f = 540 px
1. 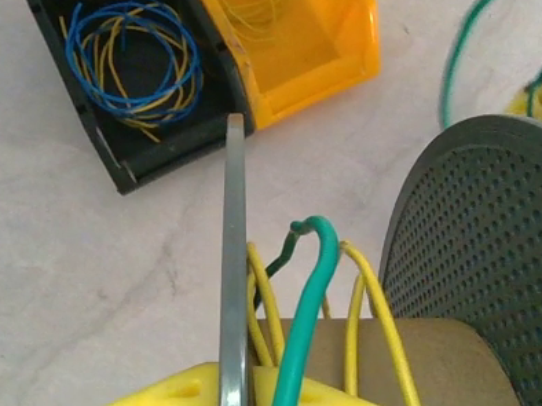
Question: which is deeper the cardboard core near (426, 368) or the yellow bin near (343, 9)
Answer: Comparing the yellow bin near (343, 9) and the cardboard core near (426, 368), the more distant object is the yellow bin.

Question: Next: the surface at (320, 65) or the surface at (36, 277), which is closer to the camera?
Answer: Out of the surface at (320, 65) and the surface at (36, 277), closest to the camera is the surface at (36, 277).

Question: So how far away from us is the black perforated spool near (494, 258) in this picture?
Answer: Measured from the camera, the black perforated spool near (494, 258) is 5.1 in away.

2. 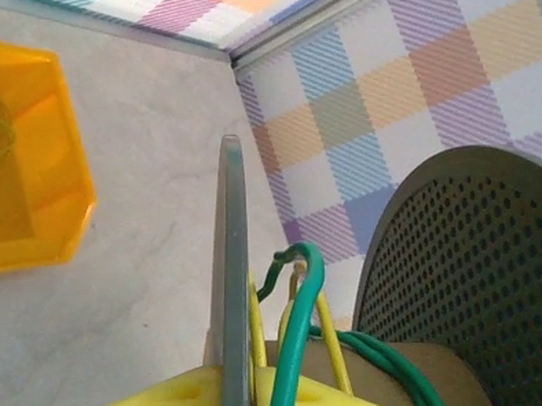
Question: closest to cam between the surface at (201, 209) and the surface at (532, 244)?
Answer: Between the surface at (532, 244) and the surface at (201, 209), the nearer to the camera turns out to be the surface at (532, 244).

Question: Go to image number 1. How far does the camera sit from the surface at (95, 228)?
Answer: The distance between the lens and the surface at (95, 228) is 17.3 in.

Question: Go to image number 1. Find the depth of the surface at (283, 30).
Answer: From where the picture was taken, the surface at (283, 30) is about 19.4 in away.

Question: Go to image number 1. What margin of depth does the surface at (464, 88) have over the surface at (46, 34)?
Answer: The depth gap between the surface at (46, 34) and the farther surface at (464, 88) is 4.5 in.

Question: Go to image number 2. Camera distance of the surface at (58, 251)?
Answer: The camera sees the surface at (58, 251) at a depth of 17.7 in.

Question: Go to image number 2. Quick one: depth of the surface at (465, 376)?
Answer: The surface at (465, 376) sits 5.3 in from the camera.

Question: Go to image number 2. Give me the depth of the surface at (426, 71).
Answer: Relative to the camera, the surface at (426, 71) sits at a depth of 31.6 in.

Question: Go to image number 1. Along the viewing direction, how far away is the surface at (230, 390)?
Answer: As far as I can tell, the surface at (230, 390) is 2.6 in from the camera.

